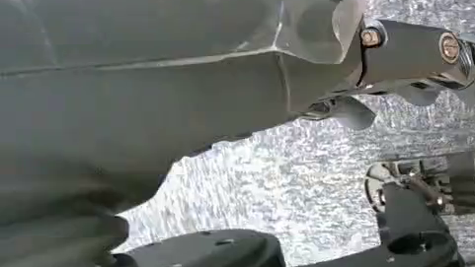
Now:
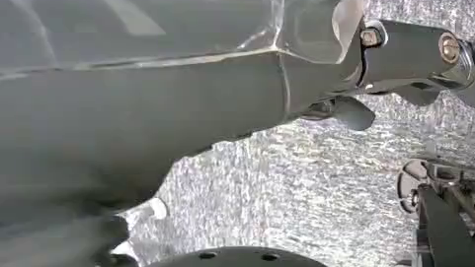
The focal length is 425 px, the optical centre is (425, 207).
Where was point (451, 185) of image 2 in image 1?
[412, 176]
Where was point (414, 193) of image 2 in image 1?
[380, 193]
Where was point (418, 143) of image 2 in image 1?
[375, 148]
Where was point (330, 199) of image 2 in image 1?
[309, 223]
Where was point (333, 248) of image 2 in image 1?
out of view
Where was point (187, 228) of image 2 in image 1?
out of view
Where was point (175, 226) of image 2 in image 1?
out of view
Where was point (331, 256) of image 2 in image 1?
out of view
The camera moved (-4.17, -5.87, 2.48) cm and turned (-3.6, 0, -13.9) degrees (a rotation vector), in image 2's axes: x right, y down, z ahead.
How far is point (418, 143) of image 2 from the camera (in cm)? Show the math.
In image 1: (375, 148)
Lens distortion: small
Without the rotation = (375, 148) rotated by (3.6, 0, 13.9) degrees = (393, 110)
Parallax in y = 110 - 143 = -33 px
Pixels from centre = 110 - 207 = -97 px
Depth = (focal length · move down - pixels from centre · move ahead) / parallax = (425 · (-5.87) - (-97) · 2.48) / (-33) = (-2494.75 - (-240.56)) / (-33) = -2254.19 / (-33) = 68.3 cm
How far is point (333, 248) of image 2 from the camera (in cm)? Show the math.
In image 1: out of view, so can't triangulate
Depth ≈ 82.0 cm
